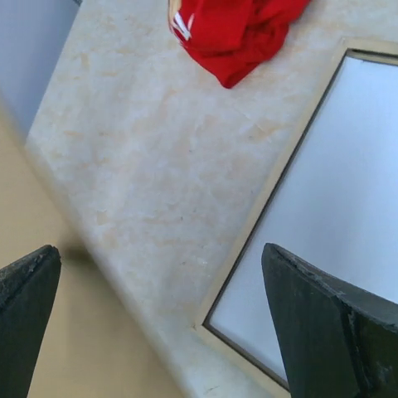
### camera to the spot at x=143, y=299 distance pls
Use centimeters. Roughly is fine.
55 centimeters

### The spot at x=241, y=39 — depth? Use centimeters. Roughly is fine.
51 centimeters

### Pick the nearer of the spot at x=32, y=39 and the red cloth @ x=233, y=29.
the red cloth @ x=233, y=29

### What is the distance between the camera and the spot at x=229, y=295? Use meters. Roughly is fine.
0.49 meters

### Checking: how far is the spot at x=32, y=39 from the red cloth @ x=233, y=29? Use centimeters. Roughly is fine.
56 centimeters

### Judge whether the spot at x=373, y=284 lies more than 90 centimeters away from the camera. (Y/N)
N

